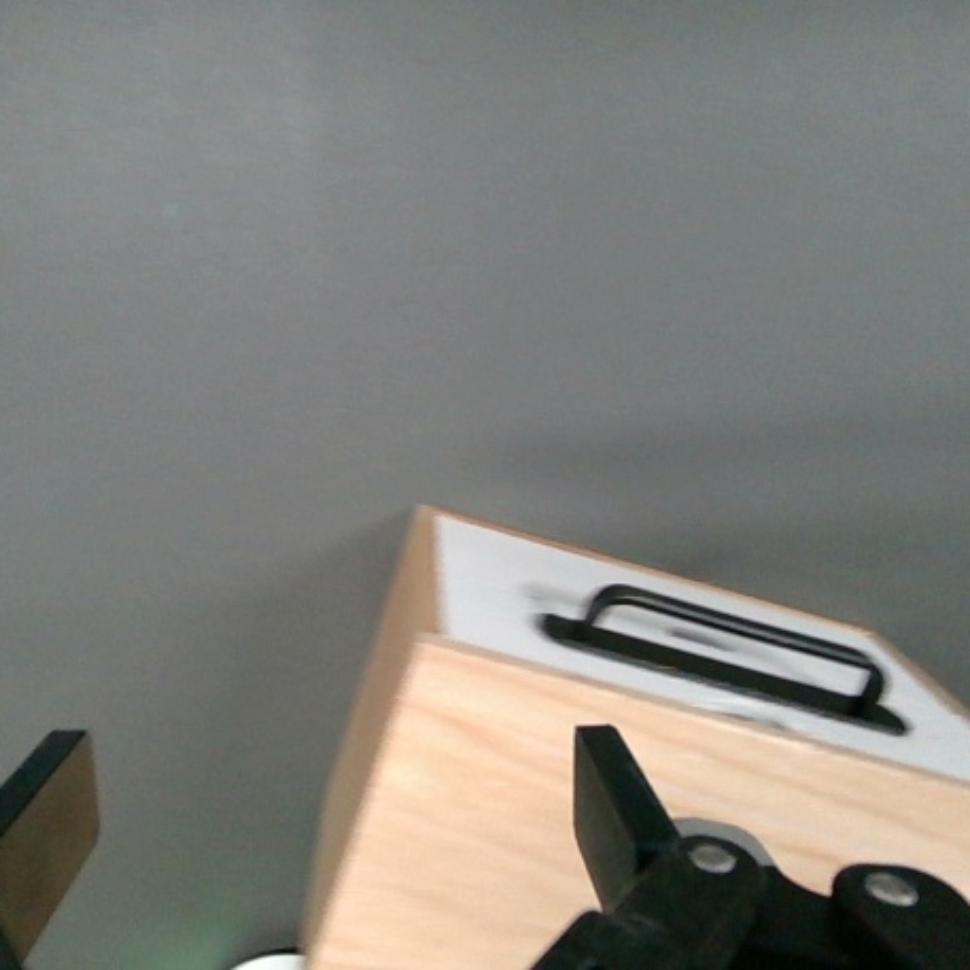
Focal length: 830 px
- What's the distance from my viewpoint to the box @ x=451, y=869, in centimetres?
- 40.7 cm
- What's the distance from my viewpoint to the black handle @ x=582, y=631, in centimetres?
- 42.4 cm
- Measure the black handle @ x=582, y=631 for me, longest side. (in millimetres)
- 167 mm
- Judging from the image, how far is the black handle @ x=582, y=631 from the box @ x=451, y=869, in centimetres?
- 13.5 cm
